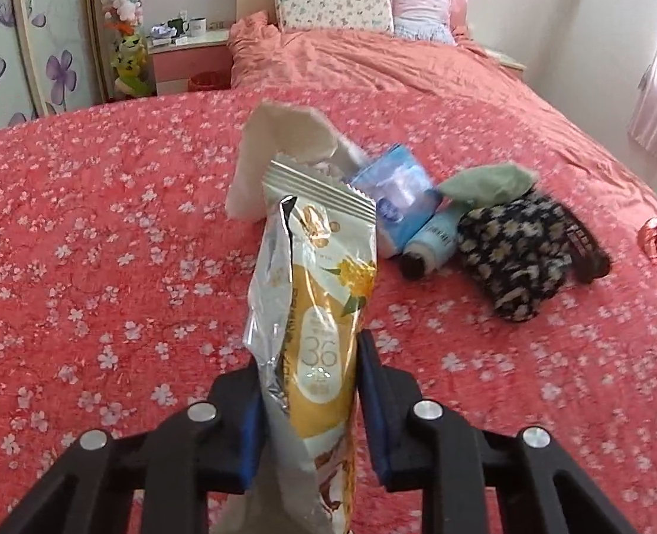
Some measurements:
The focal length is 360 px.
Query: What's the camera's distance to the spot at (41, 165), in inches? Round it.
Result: Roughly 10 in.
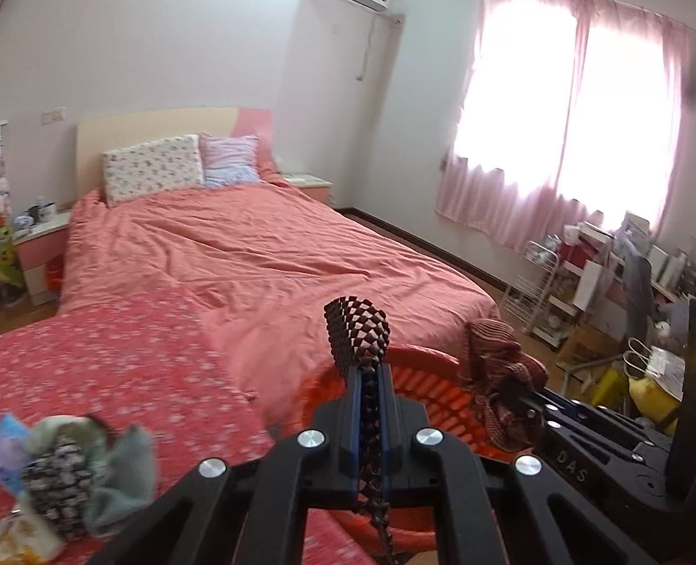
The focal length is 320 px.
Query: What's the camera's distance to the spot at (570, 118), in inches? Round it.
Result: Roughly 61 in.
